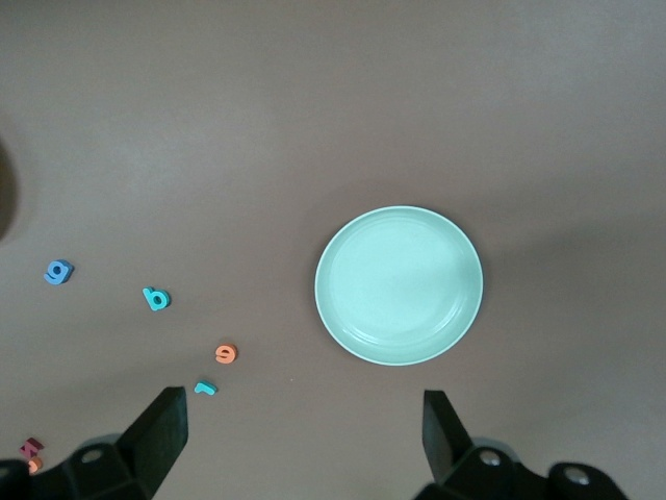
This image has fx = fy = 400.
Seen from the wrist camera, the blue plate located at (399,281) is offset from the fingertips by 9.2 centimetres to the right.
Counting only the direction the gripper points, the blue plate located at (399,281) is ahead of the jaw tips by 33.4 centimetres.
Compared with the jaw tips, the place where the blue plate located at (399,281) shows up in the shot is higher.
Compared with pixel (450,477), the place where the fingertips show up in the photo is higher.
